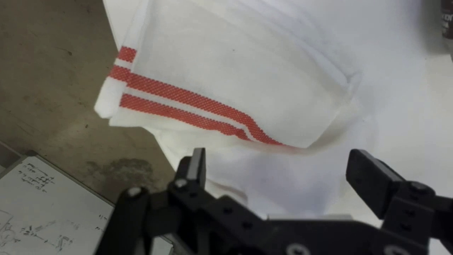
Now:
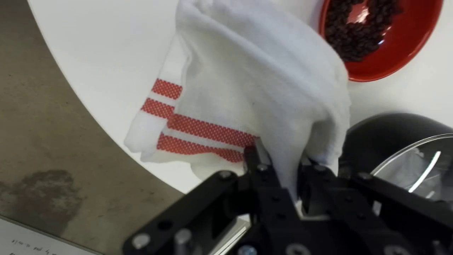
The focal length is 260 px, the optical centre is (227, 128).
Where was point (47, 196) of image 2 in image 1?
[129, 181]
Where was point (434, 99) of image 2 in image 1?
out of view
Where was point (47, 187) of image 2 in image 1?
[130, 173]
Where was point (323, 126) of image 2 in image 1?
moved
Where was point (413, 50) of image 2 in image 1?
out of view
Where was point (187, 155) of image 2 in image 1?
moved
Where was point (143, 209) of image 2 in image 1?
hidden
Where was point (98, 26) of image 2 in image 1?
[202, 74]
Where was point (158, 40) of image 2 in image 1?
[291, 99]
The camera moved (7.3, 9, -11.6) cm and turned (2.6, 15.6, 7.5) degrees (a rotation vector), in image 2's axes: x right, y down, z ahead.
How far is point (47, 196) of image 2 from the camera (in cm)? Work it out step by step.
In image 1: (129, 181)
Lens distortion: small
Corrected for the turn = (129, 181) rotated by (-2.6, -15.6, -7.5) degrees = (45, 222)
Disparity in y = 222 − 196 = 26 px
Pixels from centre = 222 − 128 = 94 px
Depth = (focal length × move down − pixels from centre × move ahead) / disparity = (260 × 9 − 94 × (-11.6)) / 26 = (2340 − (-1090.4)) / 26 = 3430.4 / 26 = 131.9 cm
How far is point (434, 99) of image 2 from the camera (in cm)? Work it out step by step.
In image 1: out of view, so can't triangulate
Depth by eye ≈ 46.2 cm
